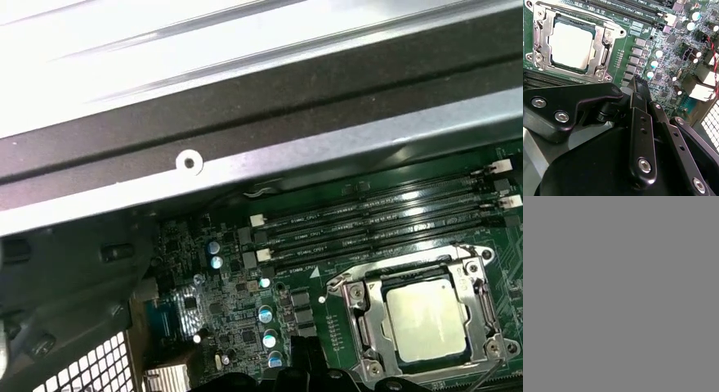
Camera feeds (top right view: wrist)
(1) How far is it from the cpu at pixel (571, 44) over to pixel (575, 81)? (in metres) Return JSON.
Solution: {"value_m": 0.048}
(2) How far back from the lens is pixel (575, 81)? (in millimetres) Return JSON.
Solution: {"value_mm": 201}
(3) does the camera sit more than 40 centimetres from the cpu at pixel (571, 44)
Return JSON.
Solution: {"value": false}
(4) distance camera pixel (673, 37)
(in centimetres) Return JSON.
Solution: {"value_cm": 17.1}
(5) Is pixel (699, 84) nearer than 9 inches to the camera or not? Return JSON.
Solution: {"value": true}
